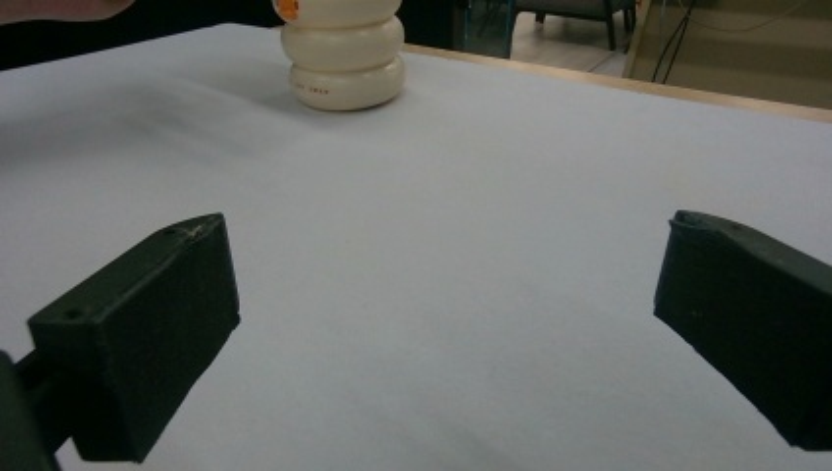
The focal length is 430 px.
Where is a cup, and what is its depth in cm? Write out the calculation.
Pixel: (344, 59)
Opposite edges: (287, 55), (399, 55)
Size in the image = 399 − 287 = 112 px
Physical size ≈ 9.1 cm
Distance from the camera = focal length × physical size ÷ size in the image = 430 × 9.1 ÷ 112 = 34.9 cm
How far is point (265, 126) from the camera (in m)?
0.343
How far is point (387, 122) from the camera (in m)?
0.345
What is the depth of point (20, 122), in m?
0.361
